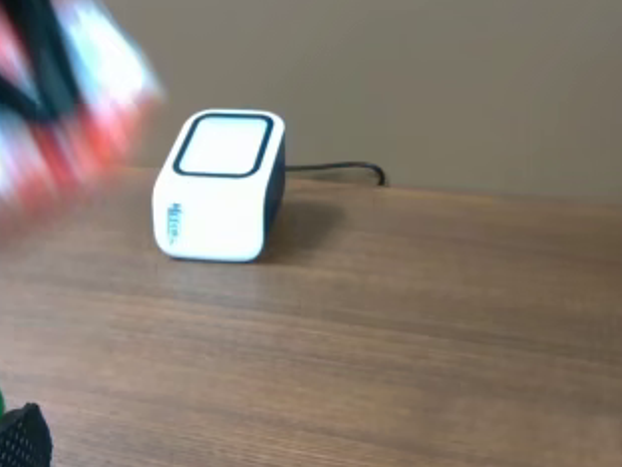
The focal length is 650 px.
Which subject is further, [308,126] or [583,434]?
[308,126]

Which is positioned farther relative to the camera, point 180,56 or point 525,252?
point 180,56

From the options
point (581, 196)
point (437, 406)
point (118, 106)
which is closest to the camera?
point (118, 106)

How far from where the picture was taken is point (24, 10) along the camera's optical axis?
0.165 metres

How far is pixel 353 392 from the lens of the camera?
0.383 metres

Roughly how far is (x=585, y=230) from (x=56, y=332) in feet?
1.394

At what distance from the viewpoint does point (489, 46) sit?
1.812 feet

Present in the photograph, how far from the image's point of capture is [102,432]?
36.4 centimetres

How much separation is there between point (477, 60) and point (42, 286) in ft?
1.320

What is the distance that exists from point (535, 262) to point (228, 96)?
336mm

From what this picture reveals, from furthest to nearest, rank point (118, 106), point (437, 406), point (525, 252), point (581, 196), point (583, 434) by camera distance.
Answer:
point (581, 196) > point (525, 252) > point (437, 406) > point (583, 434) > point (118, 106)

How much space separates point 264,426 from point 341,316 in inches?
4.41

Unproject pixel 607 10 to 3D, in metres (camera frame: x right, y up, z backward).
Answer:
(0.246, 0.185, -0.512)

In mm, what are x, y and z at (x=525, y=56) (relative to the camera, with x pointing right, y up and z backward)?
(188, 155, -548)

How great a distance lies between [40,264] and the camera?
532 mm

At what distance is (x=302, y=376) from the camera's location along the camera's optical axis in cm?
39.8

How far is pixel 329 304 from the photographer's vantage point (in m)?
0.465

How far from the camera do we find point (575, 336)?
1.374ft

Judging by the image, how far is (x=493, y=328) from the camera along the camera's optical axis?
16.91 inches

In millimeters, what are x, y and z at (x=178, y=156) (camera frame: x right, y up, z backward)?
(-107, 63, -535)

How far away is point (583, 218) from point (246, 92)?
0.340 metres

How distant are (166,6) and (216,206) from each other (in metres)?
0.238

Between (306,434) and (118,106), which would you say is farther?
(306,434)
